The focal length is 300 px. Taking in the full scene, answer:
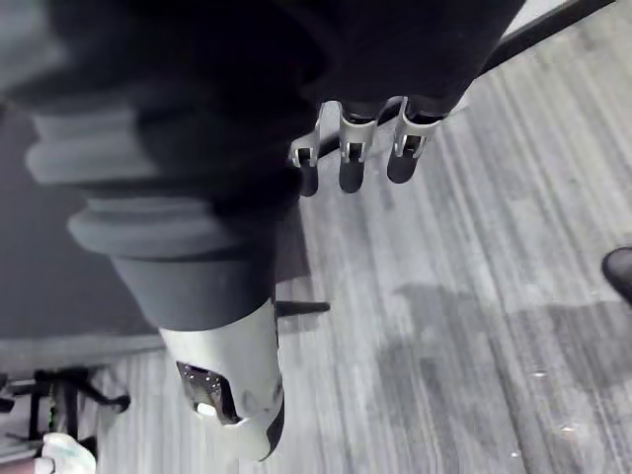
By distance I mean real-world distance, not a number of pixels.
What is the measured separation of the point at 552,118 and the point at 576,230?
0.21 metres

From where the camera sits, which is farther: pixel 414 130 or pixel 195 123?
pixel 414 130

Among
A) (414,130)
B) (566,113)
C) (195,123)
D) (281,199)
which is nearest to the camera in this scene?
(195,123)

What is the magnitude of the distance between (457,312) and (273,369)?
567 millimetres

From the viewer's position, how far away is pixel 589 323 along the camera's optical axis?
472 millimetres

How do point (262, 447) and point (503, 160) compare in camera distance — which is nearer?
point (262, 447)

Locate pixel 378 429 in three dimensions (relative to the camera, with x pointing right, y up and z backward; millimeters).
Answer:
(147, -377, -623)

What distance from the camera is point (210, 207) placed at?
61 mm

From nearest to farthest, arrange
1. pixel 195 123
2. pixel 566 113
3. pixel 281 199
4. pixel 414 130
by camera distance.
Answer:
pixel 195 123, pixel 281 199, pixel 414 130, pixel 566 113

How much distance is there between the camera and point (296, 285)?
0.82 meters

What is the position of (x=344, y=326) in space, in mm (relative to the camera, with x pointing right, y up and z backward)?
(86, -186, -712)

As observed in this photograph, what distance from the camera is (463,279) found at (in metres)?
0.59

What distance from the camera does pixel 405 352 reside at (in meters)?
0.62

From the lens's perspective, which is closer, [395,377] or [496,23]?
[496,23]

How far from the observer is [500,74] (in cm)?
61.8

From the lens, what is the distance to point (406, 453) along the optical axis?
22.92 inches

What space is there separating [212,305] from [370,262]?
0.65 m

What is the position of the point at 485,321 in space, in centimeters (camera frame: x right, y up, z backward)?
(32.9, -13.6, -55.4)

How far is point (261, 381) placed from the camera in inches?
4.21

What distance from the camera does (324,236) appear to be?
800 mm

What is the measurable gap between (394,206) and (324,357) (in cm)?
40.0

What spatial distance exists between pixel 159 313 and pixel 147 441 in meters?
1.30

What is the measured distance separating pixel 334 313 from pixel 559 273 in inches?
17.47
